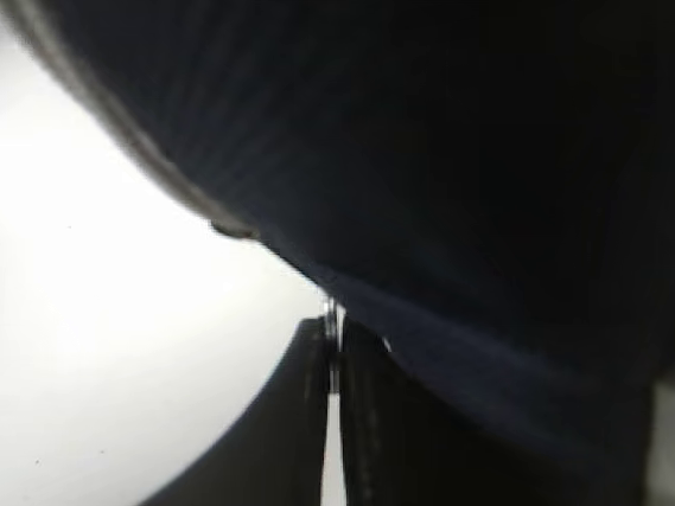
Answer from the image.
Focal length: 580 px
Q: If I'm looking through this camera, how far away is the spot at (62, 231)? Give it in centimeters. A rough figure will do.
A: 27
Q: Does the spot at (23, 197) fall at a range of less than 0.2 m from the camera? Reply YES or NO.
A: NO.
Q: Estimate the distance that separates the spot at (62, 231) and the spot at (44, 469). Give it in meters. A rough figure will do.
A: 0.11
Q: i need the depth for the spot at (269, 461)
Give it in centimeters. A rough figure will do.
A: 7
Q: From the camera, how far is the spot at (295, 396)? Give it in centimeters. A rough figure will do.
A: 9
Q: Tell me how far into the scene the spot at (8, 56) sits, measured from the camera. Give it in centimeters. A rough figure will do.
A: 39
